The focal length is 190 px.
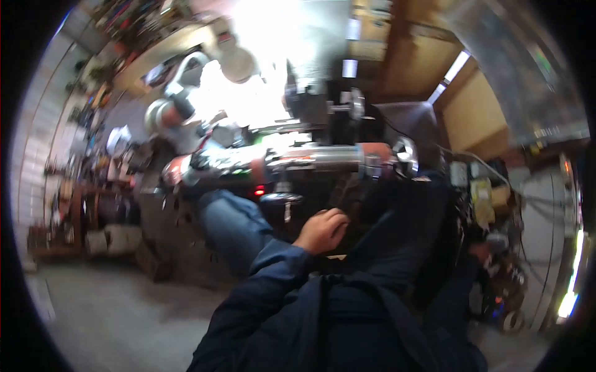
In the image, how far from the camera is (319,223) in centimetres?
43.1

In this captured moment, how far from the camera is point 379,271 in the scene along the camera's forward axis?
0.43 metres

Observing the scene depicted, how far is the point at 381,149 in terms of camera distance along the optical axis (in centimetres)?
35.5

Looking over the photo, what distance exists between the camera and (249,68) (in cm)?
29.1

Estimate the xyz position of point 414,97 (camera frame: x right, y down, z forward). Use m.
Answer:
(0.735, -0.611, 0.999)

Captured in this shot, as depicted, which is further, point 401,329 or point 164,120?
point 164,120

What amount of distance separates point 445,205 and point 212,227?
0.73 meters

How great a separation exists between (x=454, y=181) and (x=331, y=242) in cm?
51.3

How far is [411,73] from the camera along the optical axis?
2.714 feet

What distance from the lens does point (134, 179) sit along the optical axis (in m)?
1.36

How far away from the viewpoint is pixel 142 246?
3.882ft

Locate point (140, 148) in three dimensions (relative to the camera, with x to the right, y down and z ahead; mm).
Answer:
(-616, -158, 514)

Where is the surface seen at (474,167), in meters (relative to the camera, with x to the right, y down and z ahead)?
(0.659, -0.088, 0.513)

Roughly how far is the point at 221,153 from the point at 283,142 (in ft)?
0.65

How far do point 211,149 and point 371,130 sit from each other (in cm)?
72.0

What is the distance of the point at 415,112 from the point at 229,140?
1.17 m

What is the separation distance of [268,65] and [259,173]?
1.282 feet

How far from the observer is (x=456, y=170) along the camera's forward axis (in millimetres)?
536

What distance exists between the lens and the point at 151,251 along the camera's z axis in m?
1.16
